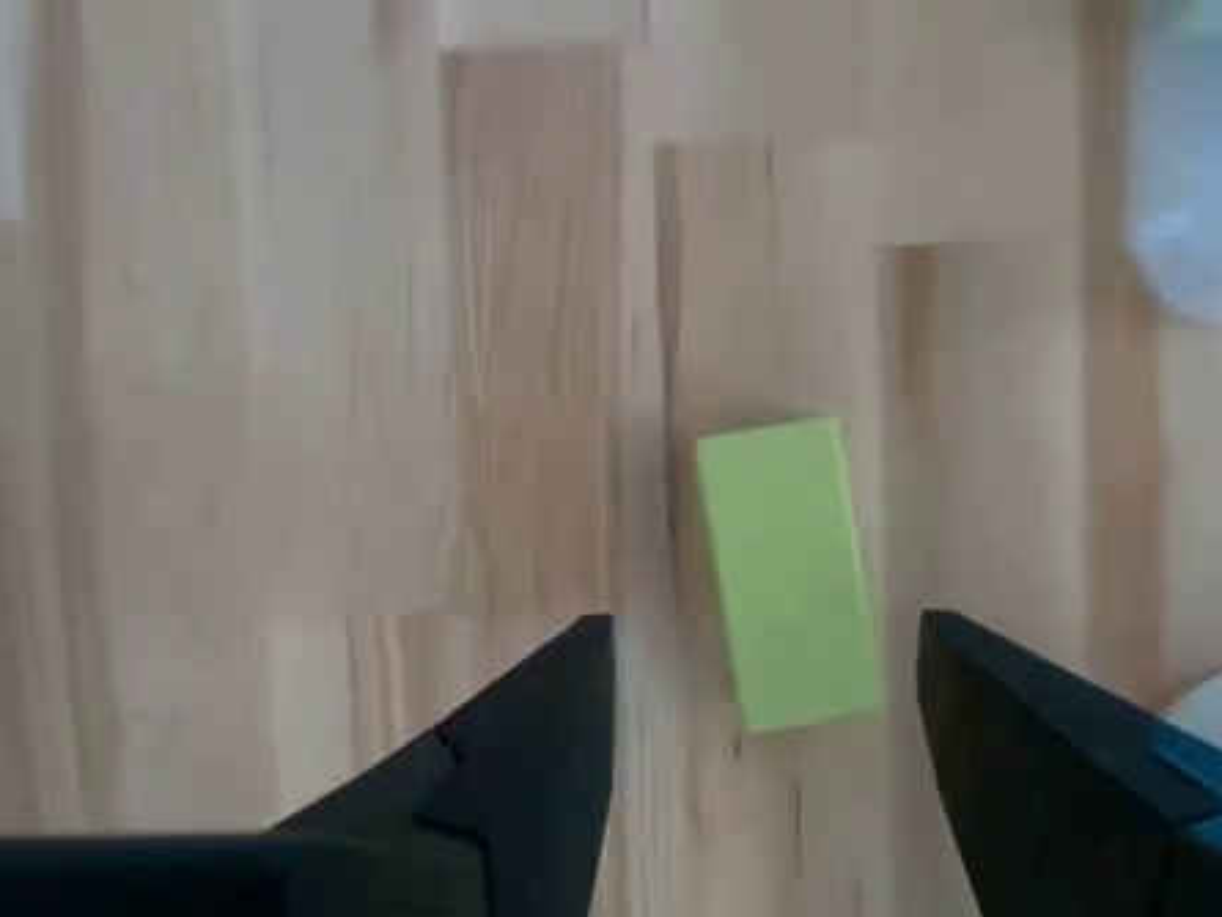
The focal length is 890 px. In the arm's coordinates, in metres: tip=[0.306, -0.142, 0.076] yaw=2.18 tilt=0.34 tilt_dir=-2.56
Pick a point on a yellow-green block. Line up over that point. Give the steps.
Yellow-green block: pixel (789, 572)
Spot straight below the gripper: (742, 579)
Gap right in the picture ≈ 0.010 m
Gap up in the picture ≈ 0.002 m
Picture right, in the arm's axes = (cos(yaw), sin(yaw)) = (cos(2.18), sin(2.18)) = (-0.572, 0.820)
Picture up, in the arm's axes = (-sin(yaw), cos(yaw)) = (-0.820, -0.572)
Move = gap right * picture right + gap up * picture up = 0.010 * (-0.572, 0.820) + 0.002 * (-0.820, -0.572) = (-0.007, 0.007) m
New position = tip + move = (0.306, -0.142) + (-0.007, 0.007) = (0.299, -0.135) m
Distance to move = sqrt((-0.007)^2 + 0.007^2) = 0.010 m
Already lined up (within 0.02 m)? 0.010 < 0.02, so yes
